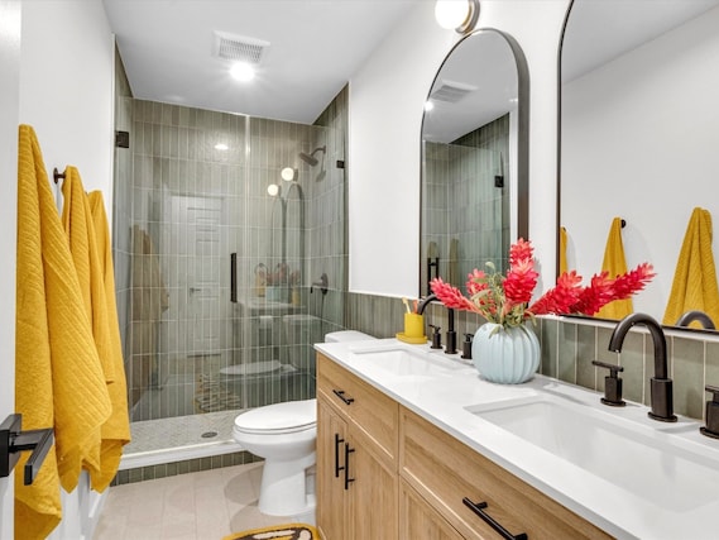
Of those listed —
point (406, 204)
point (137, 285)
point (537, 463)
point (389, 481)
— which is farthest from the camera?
point (137, 285)

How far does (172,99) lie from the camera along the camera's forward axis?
3.18 m

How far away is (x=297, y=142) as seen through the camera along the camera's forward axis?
3.13 meters

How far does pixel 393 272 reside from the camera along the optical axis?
231 cm

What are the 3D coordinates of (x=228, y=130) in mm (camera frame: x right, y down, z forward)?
(-940, -994, 2963)

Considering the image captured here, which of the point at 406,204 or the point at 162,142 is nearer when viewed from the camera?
the point at 406,204

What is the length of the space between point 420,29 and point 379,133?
1.94 feet

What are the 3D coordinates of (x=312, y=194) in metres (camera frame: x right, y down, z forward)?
(-0.35, -0.56, 3.08)

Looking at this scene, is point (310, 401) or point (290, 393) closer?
point (310, 401)

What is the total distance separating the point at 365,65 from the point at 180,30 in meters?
1.11

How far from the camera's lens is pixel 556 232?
4.30ft

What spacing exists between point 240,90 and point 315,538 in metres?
2.90

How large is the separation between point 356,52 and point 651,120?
1960 mm

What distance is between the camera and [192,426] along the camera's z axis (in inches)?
112

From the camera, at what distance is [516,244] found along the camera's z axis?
54.0 inches

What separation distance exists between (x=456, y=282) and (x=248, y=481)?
176 cm

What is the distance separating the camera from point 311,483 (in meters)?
2.30

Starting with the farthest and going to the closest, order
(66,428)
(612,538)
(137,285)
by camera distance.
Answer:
(137,285), (66,428), (612,538)

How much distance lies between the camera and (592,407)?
101cm

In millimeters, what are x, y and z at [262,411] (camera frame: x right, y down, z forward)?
(-543, 790, 2313)

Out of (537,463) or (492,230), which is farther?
(492,230)

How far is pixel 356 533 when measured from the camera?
142 centimetres

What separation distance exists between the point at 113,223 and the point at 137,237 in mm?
278
